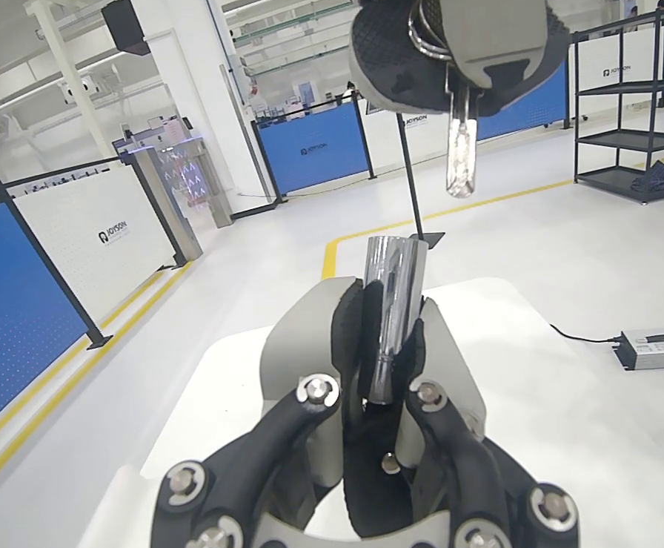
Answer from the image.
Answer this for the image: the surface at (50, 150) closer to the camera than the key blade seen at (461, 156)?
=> No.
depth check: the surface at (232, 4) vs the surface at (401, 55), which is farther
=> The surface at (232, 4).
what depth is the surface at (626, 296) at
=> Around 145cm.
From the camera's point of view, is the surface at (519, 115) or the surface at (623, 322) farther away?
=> The surface at (519, 115).
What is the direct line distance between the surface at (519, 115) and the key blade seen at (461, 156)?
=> Around 571cm.
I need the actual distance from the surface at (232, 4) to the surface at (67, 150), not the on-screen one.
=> Around 317cm.
